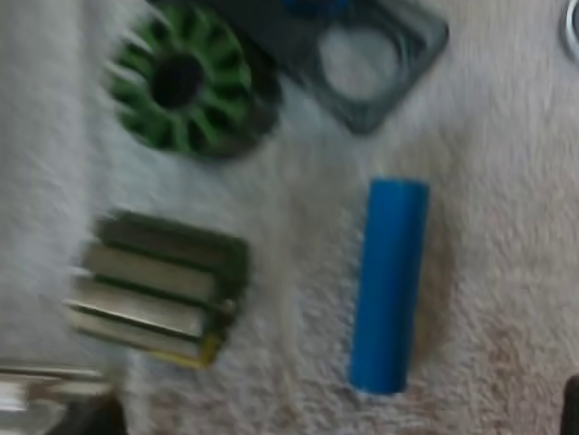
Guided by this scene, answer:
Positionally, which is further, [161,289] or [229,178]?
[229,178]

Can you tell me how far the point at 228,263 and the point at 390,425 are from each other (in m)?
0.068

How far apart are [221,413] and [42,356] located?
6.7cm

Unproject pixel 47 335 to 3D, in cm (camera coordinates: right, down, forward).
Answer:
(-8.2, 4.0, 22.7)

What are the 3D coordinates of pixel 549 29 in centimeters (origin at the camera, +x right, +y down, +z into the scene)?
(7.2, -5.2, 18.1)

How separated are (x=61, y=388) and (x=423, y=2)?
163 millimetres

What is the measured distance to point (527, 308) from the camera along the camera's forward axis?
0.184 metres

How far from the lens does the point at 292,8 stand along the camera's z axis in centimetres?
18.5

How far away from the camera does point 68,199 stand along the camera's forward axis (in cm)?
22.4

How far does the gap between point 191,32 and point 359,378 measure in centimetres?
10.7

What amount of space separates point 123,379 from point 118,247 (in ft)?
0.181

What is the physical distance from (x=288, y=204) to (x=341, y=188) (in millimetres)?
17

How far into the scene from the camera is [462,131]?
7.36 inches

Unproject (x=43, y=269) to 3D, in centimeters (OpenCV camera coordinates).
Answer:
(-8.3, 1.8, 22.7)

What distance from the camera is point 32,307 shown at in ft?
0.749

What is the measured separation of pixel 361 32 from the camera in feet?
0.631

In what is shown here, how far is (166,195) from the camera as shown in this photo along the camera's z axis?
8.43 inches

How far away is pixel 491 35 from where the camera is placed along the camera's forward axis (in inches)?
7.26

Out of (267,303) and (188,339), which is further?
(267,303)

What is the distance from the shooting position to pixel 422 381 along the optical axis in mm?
192

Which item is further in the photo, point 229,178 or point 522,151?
point 229,178
